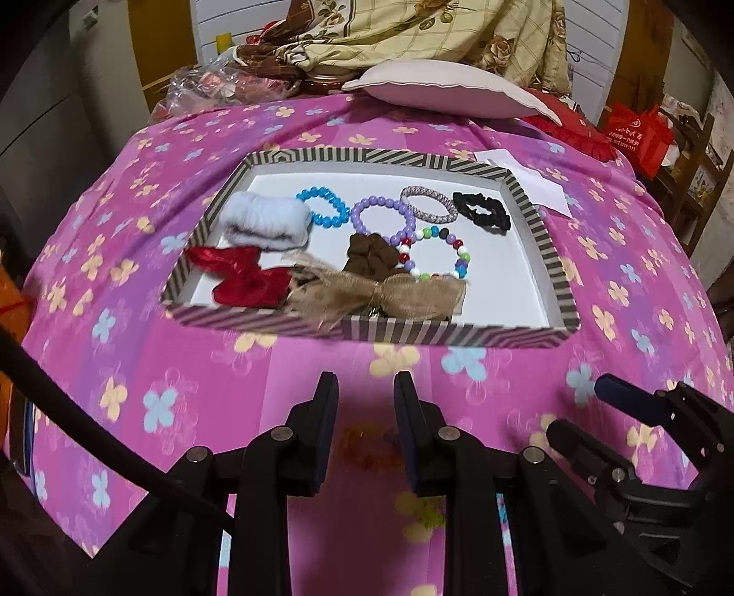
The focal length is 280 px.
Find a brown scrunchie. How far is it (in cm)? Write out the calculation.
Pixel: (373, 259)
Opposite edges: (347, 250), (398, 262)
Apparent size = √((398 − 347)² + (262 − 250)²) = 52 px
Actual size ≈ 4.2 cm
Distance from the camera = focal length × actual size ÷ apparent size = 280 × 4.2 ÷ 52 = 22.6 cm
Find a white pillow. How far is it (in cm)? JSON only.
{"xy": [436, 85], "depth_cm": 35.7}
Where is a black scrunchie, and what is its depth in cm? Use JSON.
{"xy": [498, 218], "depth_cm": 27.2}
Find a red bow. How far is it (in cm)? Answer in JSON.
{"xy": [248, 286], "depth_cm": 18.8}
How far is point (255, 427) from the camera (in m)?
0.170
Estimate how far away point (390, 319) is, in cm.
17.3
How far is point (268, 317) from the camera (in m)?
0.179
